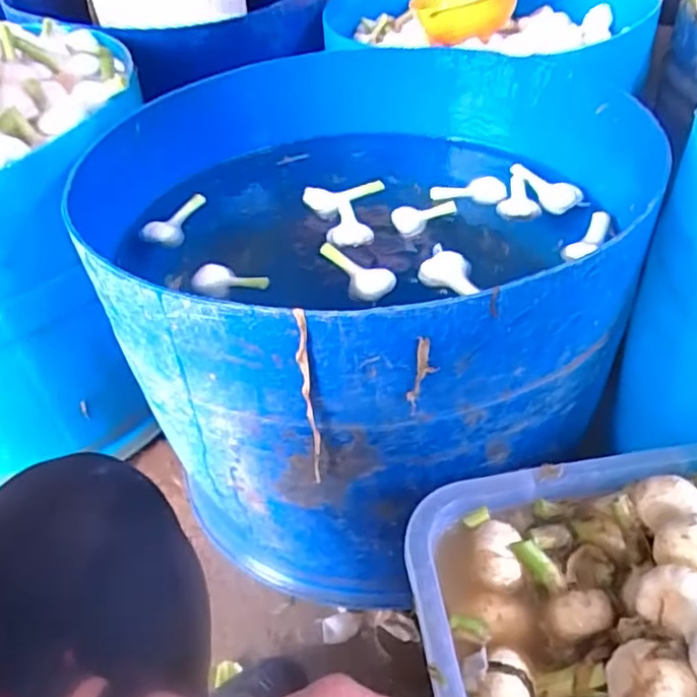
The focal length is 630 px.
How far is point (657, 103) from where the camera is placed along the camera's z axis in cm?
117.3

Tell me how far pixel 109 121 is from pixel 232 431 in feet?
1.304

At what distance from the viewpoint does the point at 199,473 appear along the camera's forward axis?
0.685 metres

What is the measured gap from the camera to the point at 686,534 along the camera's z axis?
0.430 metres

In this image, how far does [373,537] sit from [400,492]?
3.41 inches

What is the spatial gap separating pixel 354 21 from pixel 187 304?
110.7 cm

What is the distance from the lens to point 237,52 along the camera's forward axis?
932 millimetres

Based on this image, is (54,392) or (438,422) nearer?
(438,422)

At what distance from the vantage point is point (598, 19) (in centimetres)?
123.2

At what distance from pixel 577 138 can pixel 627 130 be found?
10.7cm

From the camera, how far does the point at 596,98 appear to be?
29.72 inches

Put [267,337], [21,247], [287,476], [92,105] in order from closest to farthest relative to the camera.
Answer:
[267,337] < [287,476] < [21,247] < [92,105]

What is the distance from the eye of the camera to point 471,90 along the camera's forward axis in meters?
0.873

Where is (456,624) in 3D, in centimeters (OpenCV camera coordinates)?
(7.8, 19.9, 45.0)

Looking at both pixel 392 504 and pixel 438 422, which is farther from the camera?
pixel 392 504

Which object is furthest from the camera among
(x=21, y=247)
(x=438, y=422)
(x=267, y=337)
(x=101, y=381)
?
(x=101, y=381)

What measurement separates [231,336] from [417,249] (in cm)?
30.4

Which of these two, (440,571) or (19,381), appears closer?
(440,571)

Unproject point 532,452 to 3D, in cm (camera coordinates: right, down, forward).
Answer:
(18.3, 10.4, 62.1)

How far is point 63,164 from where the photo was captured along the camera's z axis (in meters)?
0.640

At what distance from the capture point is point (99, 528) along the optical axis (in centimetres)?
34.7

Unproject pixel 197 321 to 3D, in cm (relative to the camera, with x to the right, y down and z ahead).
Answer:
(-11.3, -2.0, 47.8)

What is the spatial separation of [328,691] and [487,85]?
787 millimetres
